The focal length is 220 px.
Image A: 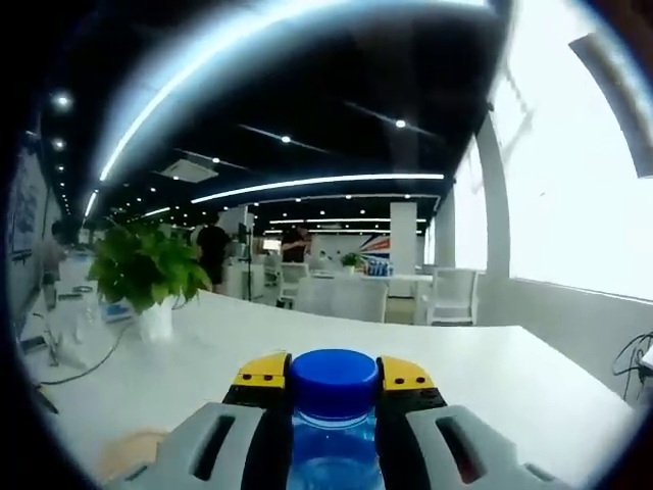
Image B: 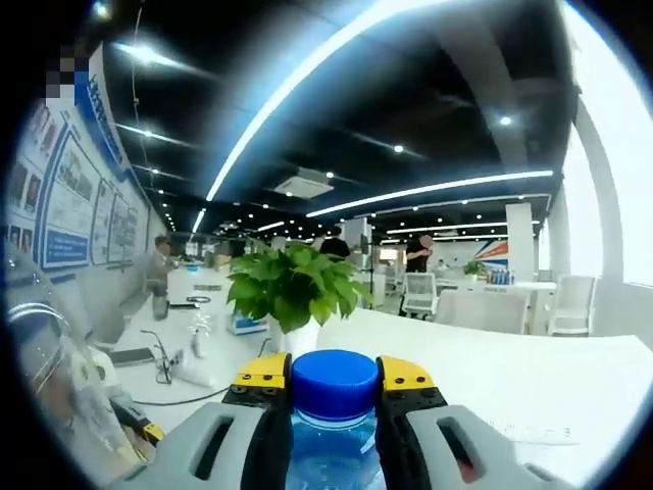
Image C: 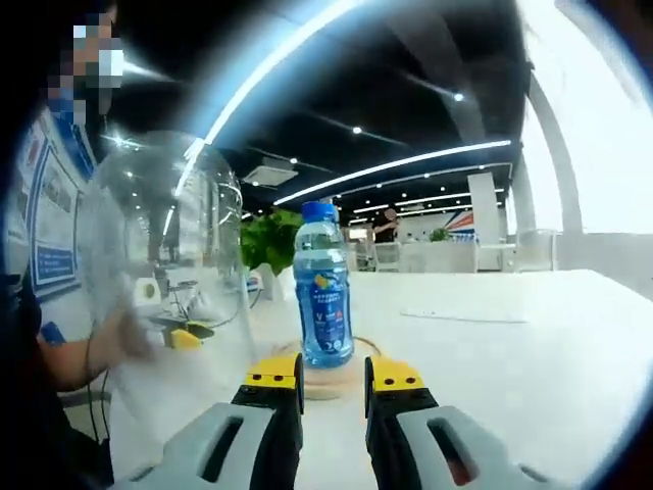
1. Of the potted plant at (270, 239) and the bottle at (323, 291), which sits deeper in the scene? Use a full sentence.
Seen from the camera, of the potted plant at (270, 239) and the bottle at (323, 291) the further one is the potted plant.
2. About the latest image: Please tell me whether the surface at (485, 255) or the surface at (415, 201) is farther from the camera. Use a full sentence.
Checking the surface at (485, 255) against the surface at (415, 201), the farther from the camera turns out to be the surface at (415, 201).
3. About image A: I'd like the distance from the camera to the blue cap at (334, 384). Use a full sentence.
The depth of the blue cap at (334, 384) is 0.2 ft.
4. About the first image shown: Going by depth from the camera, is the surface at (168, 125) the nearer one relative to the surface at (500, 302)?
no
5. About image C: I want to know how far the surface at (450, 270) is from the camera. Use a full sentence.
The distance between the lens and the surface at (450, 270) is 3.3 ft.
